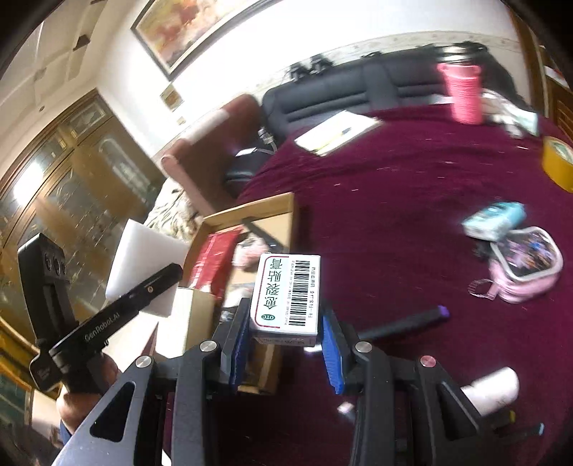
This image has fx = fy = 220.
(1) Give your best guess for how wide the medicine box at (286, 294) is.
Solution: 1.4in.
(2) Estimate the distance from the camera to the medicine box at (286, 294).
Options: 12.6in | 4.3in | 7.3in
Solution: 4.3in
